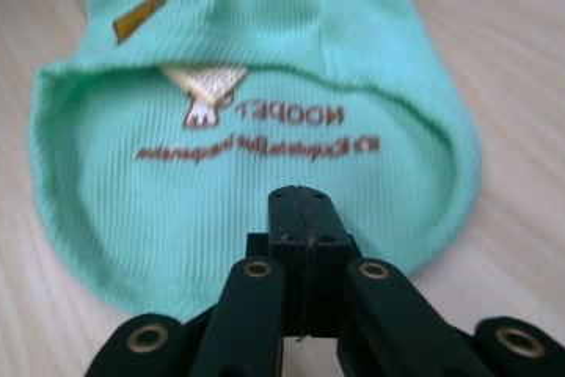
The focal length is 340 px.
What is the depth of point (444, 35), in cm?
15.9
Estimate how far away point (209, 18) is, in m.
0.154
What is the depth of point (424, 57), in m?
0.154
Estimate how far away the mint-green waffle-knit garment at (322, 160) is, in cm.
13.5
